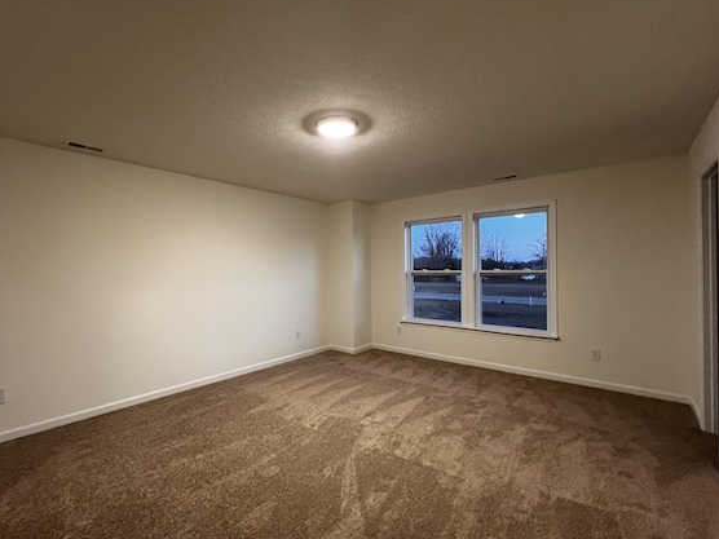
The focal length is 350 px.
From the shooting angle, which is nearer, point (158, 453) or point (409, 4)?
point (409, 4)

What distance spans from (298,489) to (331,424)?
0.88 meters

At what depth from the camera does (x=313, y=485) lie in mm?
2135

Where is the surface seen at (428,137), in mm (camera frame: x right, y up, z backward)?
(552, 1075, -2891)

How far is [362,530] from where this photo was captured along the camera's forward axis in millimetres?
1775

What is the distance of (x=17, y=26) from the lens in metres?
1.43

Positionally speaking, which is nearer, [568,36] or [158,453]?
[568,36]

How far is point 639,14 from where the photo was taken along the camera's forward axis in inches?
60.7

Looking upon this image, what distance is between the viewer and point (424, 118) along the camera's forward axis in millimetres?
2515

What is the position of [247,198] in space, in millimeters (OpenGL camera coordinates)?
(-1460, 922, -4450)

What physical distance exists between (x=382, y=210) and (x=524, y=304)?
8.07 feet

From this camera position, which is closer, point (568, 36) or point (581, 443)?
point (568, 36)

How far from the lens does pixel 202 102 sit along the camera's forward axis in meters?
2.17

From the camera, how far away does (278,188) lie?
14.8 feet

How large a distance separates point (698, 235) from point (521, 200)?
1.69m

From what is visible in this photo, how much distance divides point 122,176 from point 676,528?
4.73 m

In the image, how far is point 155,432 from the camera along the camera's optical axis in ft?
9.13

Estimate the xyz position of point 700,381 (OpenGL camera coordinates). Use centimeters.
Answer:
(285, -94, -312)

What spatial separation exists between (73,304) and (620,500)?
4232 millimetres

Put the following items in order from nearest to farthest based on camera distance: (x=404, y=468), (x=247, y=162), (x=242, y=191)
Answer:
1. (x=404, y=468)
2. (x=247, y=162)
3. (x=242, y=191)

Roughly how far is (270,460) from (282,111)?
94.3 inches

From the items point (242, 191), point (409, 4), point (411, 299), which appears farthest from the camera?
point (411, 299)

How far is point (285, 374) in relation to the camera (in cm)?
433
